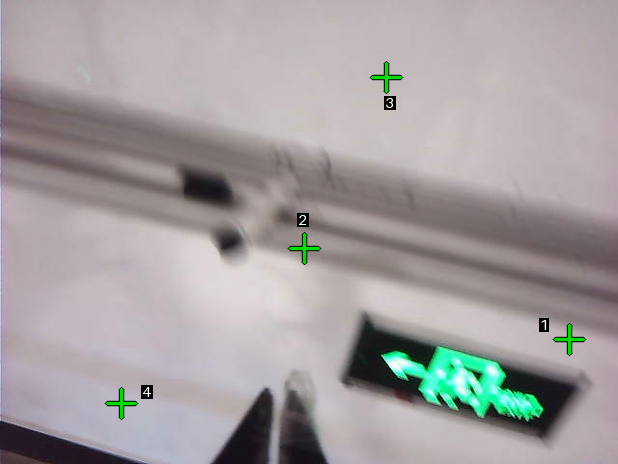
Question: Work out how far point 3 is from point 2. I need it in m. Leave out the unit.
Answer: 0.242

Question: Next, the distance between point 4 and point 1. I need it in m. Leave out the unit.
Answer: 0.727

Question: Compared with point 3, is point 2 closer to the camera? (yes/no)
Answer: No.

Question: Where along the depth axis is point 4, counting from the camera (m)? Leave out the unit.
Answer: 0.779

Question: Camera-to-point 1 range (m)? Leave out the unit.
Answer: 0.596

